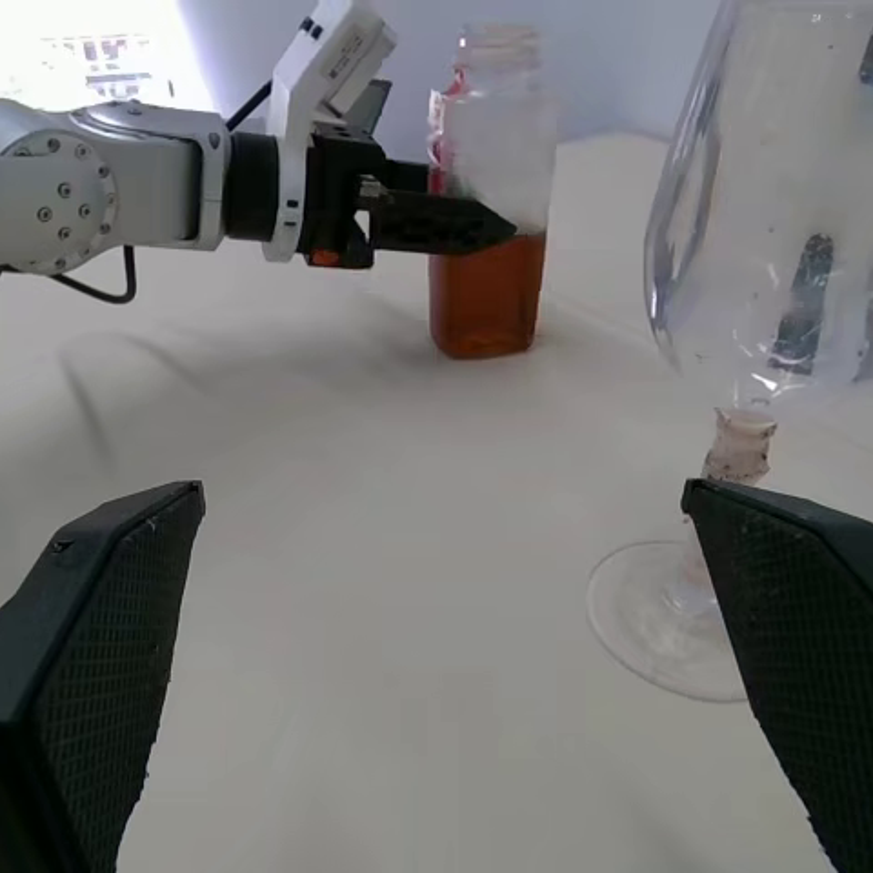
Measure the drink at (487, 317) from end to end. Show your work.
True span ≈ 5.9 cm
Endpoints: (487, 248), (487, 357)
Apparent span = 357 - 248 = 109 px
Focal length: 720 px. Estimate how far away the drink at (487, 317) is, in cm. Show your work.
Depth = focal length × true span / apparent span = 720 × 5.9 / 109 = 39.0 cm
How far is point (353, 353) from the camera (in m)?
0.395
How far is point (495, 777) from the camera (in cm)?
18.9
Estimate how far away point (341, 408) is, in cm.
34.8
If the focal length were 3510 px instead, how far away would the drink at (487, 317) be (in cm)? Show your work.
Depth = focal length × true span / apparent span = 3510 × 5.9 / 109 = 190.0 cm
